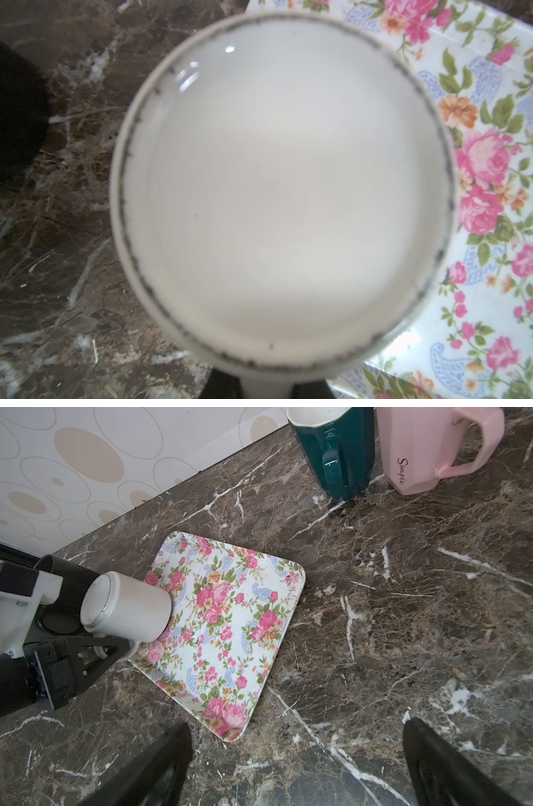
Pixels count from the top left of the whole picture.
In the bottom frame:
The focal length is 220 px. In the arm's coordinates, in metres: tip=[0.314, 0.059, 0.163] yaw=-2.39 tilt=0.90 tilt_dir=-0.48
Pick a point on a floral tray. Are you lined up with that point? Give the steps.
Floral tray: at (228, 629)
Where the gripper would land if lowered straight down: (354, 710)
Offset right in the image ≈ -0.161 m
Offset up in the image ≈ 0.096 m
Image right, in the arm's axes = (cos(yaw), sin(yaw)) = (cos(-2.39), sin(-2.39)) = (-0.731, -0.683)
Image up, in the arm's axes = (-sin(yaw), cos(yaw)) = (0.683, -0.731)
Move = offset right × image right + offset up × image up = -0.161 × (-0.731, -0.683) + 0.096 × (0.683, -0.731) = (0.183, 0.040) m
New position = tip + move = (0.314, 0.059) + (0.183, 0.040) = (0.497, 0.099) m
Distance to move = √(0.183² + 0.040²) = 0.187 m
Lined up (within 0.02 m)? 0.187 ≥ 0.02, so no
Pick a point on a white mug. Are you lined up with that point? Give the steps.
White mug: at (132, 607)
Where the gripper would land if lowered straight down: (354, 710)
Offset right in the image ≈ -0.276 m
Offset up in the image ≈ 0.119 m
Image right, in the arm's axes = (cos(yaw), sin(yaw)) = (cos(-2.39), sin(-2.39)) = (-0.731, -0.683)
Image up, in the arm's axes = (-sin(yaw), cos(yaw)) = (0.683, -0.731)
Move = offset right × image right + offset up × image up = -0.276 × (-0.731, -0.683) + 0.119 × (0.683, -0.731) = (0.283, 0.102) m
New position = tip + move = (0.314, 0.059) + (0.283, 0.102) = (0.597, 0.161) m
Distance to move = √(0.283² + 0.102²) = 0.301 m
Lined up (within 0.02 m)? 0.301 ≥ 0.02, so no
